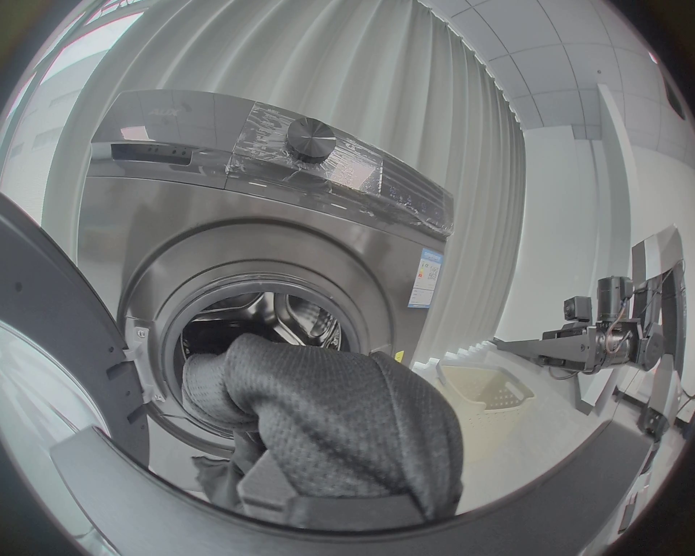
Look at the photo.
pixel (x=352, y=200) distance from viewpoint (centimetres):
23.2
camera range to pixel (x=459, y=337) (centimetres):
135.6
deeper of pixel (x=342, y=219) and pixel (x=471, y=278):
pixel (x=471, y=278)
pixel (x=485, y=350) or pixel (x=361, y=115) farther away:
pixel (x=485, y=350)
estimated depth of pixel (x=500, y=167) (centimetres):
117.1
